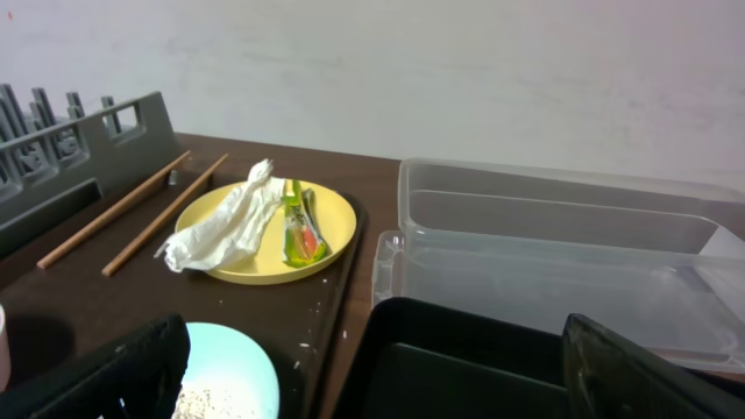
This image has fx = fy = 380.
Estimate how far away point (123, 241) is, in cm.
38.1
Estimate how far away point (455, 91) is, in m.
0.549
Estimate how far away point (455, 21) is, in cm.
50.7
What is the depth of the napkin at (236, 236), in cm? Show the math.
True span ≈ 6.0 cm
Opposite edges: (214, 211), (252, 255)
Span in the image = √((252 − 214)² + (255 − 211)²) = 58 px
Distance from the camera = focal length × true span / span in the image = 380 × 6.0 / 58 = 39.3 cm
